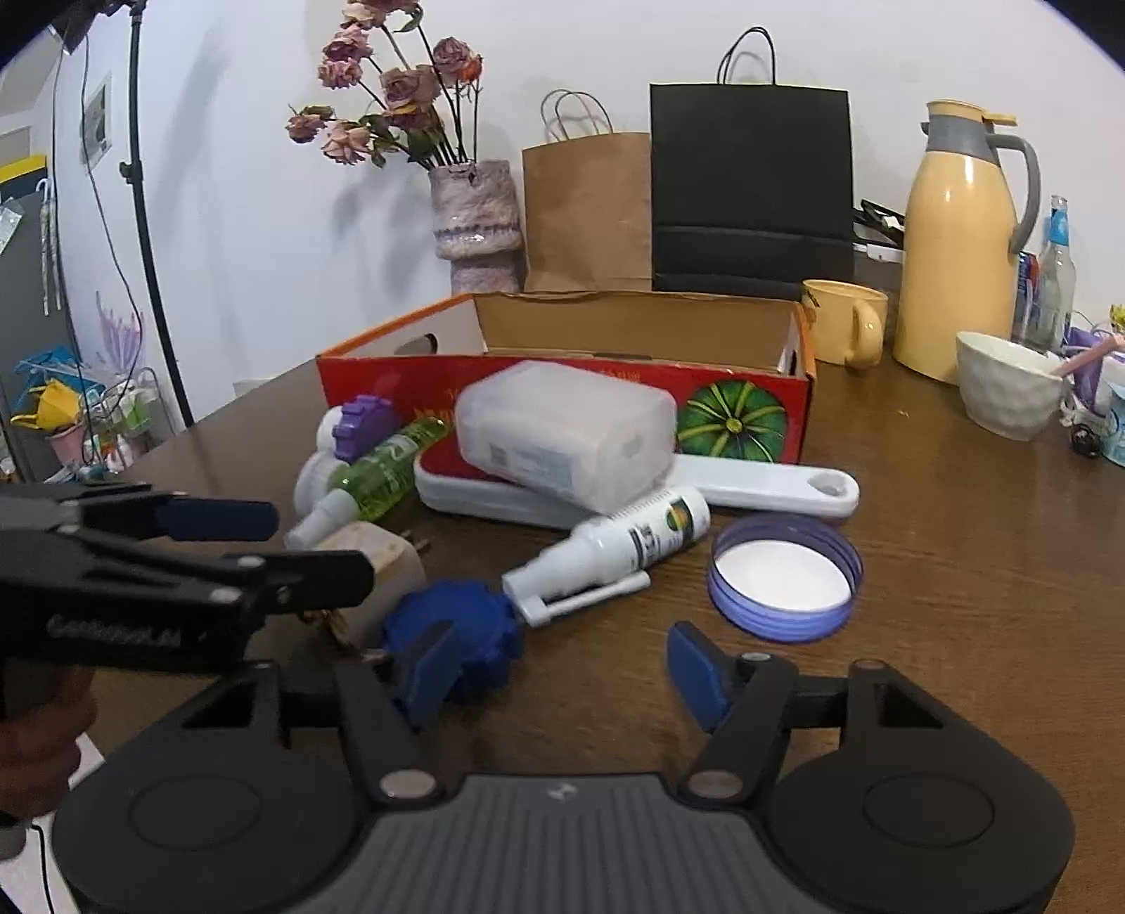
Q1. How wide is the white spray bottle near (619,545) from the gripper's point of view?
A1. 1.3 in

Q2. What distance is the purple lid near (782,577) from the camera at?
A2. 8.3 in

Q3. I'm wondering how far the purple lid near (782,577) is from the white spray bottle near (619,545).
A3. 2.9 in

